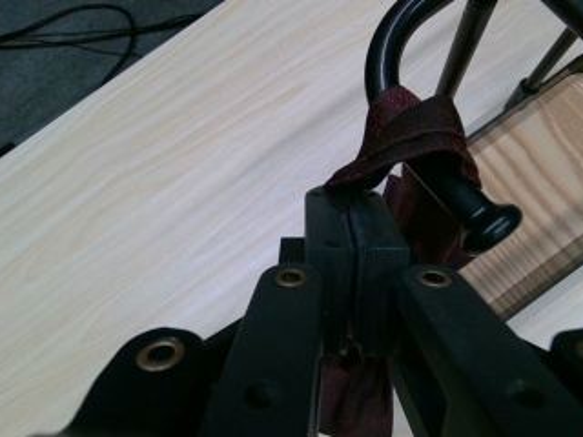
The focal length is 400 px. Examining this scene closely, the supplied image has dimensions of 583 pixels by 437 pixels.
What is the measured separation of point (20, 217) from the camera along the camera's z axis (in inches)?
12.99

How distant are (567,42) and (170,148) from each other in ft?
0.889

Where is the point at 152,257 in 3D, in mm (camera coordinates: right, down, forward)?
(-102, 29, 298)

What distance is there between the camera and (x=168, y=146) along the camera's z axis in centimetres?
32.0

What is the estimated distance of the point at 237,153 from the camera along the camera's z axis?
306 millimetres

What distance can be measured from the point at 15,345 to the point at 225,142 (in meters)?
0.216

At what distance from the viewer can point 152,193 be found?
312 mm

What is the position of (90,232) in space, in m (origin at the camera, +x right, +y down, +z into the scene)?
(-0.155, 0.011, 0.314)

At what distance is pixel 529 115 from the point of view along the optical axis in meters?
0.257

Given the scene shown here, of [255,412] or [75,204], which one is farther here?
[75,204]

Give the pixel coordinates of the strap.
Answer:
(410, 128)

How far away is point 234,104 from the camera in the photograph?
0.318 m

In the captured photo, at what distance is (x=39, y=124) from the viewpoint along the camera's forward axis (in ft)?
3.825

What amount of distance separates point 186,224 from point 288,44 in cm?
16.7

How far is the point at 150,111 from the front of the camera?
33.2 cm

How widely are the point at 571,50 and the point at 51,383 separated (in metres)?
0.442

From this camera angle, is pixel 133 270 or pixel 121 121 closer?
pixel 133 270

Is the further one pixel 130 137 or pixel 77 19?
pixel 77 19
